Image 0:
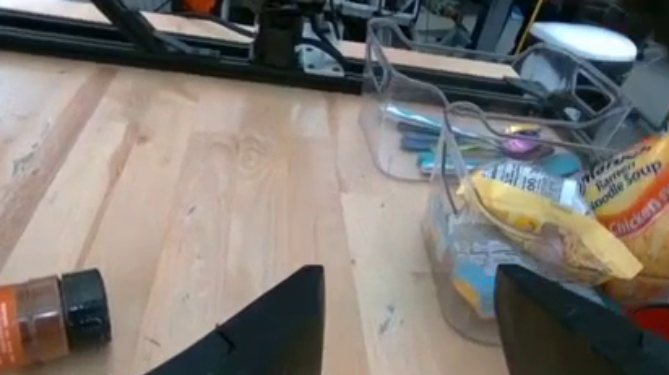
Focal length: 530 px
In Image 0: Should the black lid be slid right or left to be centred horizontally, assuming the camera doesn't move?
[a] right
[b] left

[a]

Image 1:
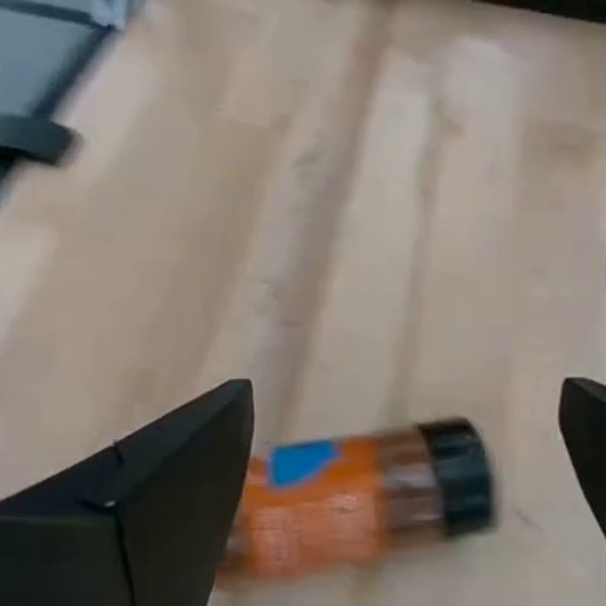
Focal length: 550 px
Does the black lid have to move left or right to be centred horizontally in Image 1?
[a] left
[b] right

[a]

